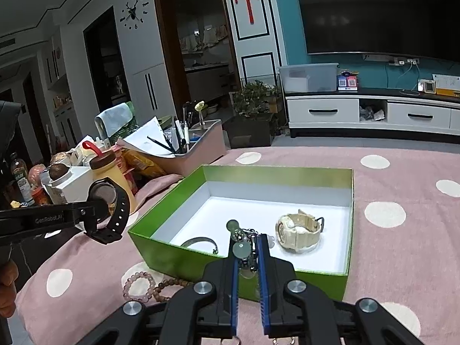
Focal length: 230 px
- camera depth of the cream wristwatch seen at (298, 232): 28.9 cm.
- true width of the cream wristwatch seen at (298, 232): 6.4 cm.
